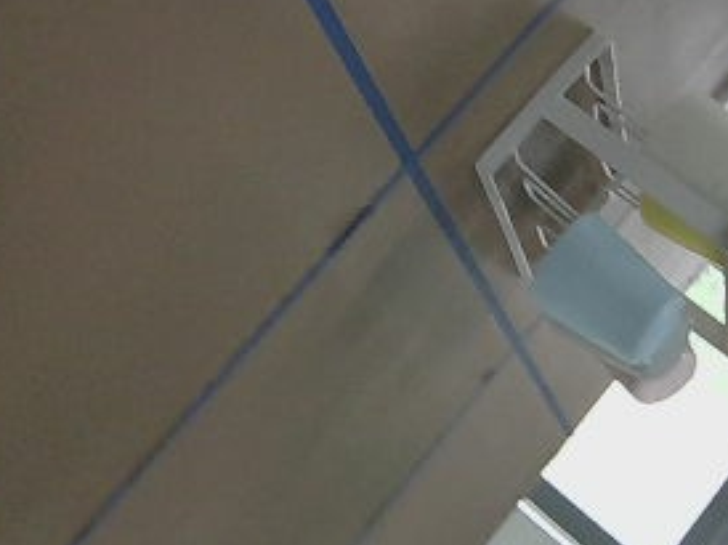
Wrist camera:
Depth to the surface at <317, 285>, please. approximately 24.4 in
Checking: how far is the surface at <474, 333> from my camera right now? approximately 30.5 in
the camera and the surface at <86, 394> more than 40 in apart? nope
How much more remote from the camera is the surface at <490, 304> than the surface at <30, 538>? approximately 8.3 in
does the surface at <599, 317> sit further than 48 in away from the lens nope
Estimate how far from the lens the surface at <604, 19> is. approximately 27.2 in
